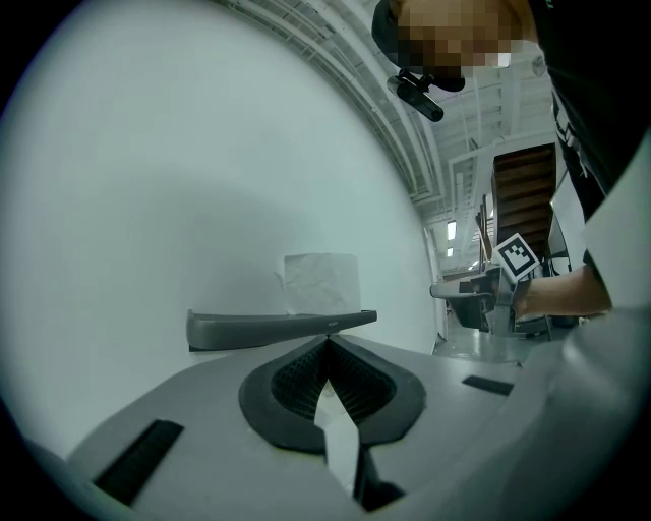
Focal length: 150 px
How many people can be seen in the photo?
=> There is one person in the photo.
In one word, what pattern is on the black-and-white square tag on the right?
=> Checkered
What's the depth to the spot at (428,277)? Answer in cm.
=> 199.6 cm
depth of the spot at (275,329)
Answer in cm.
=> 12.2 cm
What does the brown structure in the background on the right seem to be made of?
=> It looks like wood.
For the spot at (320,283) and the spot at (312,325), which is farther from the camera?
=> The spot at (320,283)
